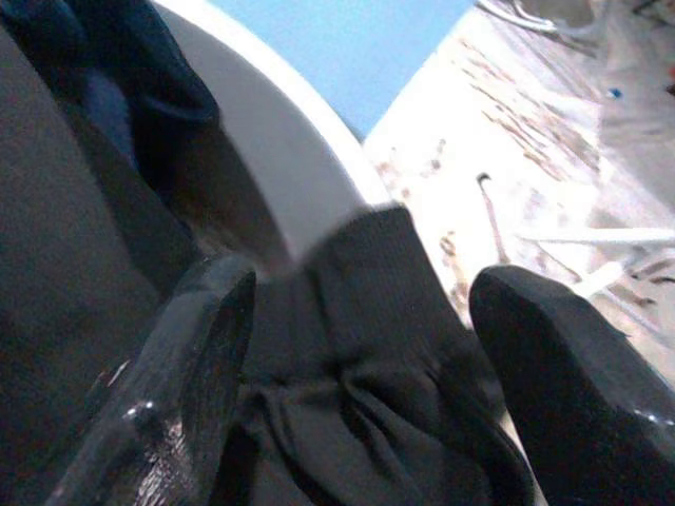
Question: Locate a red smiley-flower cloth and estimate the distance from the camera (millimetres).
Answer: I can't spot any red smiley-flower cloth.

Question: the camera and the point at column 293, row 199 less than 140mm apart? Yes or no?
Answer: no

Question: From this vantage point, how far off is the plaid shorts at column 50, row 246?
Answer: No plaid shorts in view, so I can't say.

